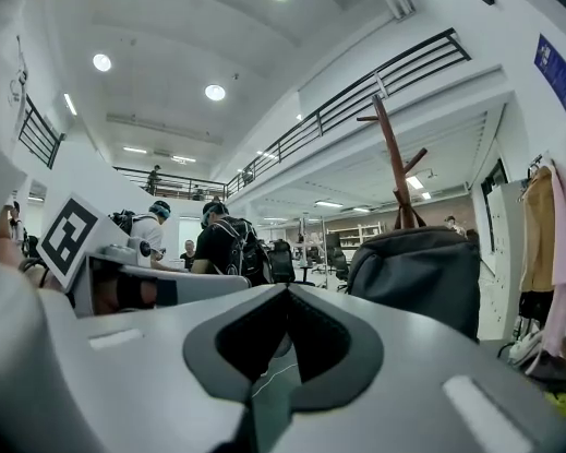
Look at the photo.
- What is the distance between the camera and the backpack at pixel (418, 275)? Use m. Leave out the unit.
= 0.27
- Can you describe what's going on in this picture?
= It shows a bright, high-ceilinged indoor workspace with white walls and an upper level behind dark railings. Several people are around, including some wearing backpacks, and there are office chairs, a wooden coat stand and clothes hanging on the right. The dark jaws of a gripper are in the foreground.
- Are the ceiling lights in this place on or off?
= The ceiling lights are on.
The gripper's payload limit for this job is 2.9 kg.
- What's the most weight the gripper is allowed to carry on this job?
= The gripper may carry up to 2.9 kg.
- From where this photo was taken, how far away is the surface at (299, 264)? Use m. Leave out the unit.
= 3.07
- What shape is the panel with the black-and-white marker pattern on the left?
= Square, tilted on its corner
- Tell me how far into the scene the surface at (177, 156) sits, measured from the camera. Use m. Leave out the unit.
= 6.90
